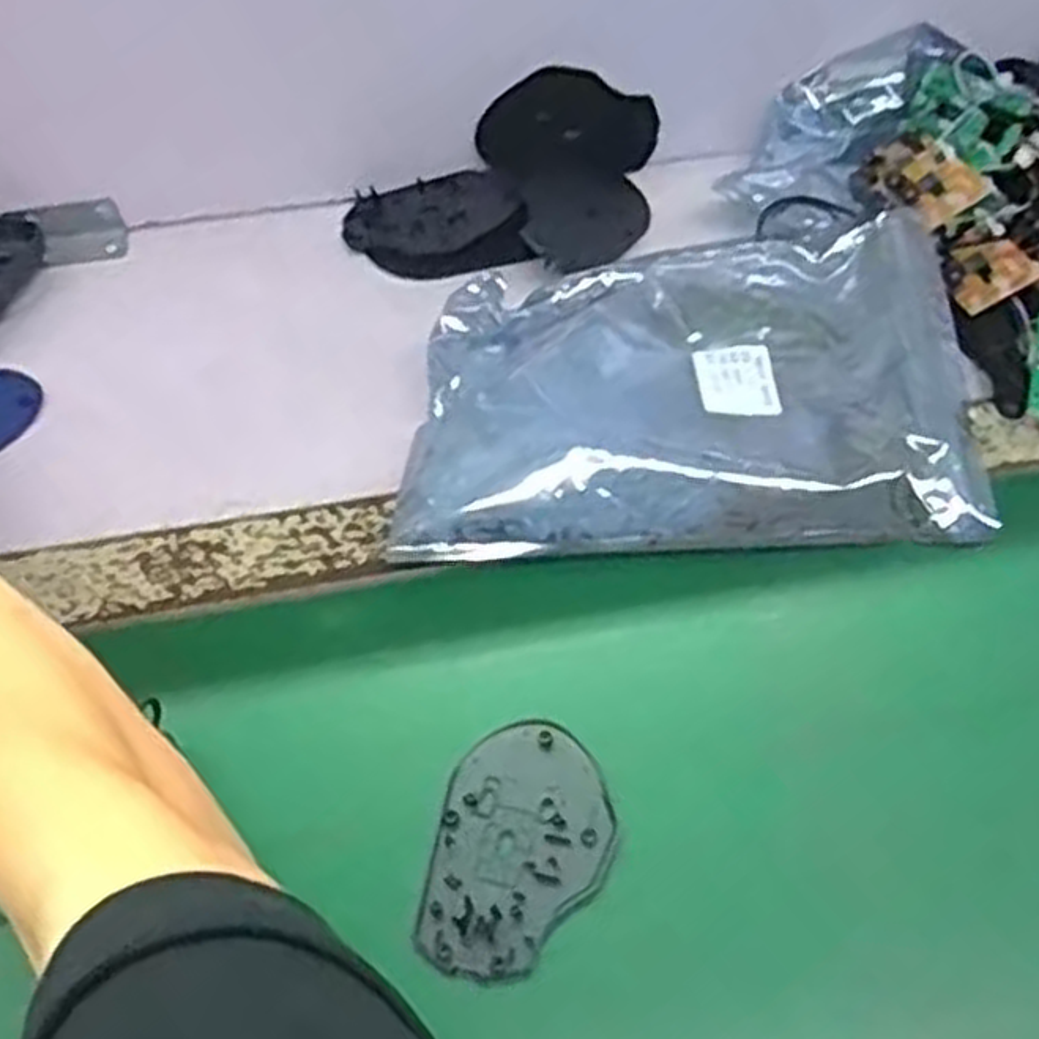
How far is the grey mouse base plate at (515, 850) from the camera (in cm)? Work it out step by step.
Endpoints: (554, 723), (491, 983)
Physical span: about 11.2 cm
Apparent span = sqrt((554 - 491)^2 + (983 - 723)^2) = 268 px
Focal length: about 1110 px
Depth = focal length * physical span / apparent span = 1110 * 11.2 / 268 = 46.4 cm
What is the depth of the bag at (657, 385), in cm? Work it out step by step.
Endpoints: (385, 550), (1001, 523)
Physical span: about 31.9 cm
Apparent span = sqrt((1001 - 385)^2 + (550 - 523)^2) = 617 px
Depth = focal length * physical span / apparent span = 1110 * 31.9 / 617 = 57.4 cm
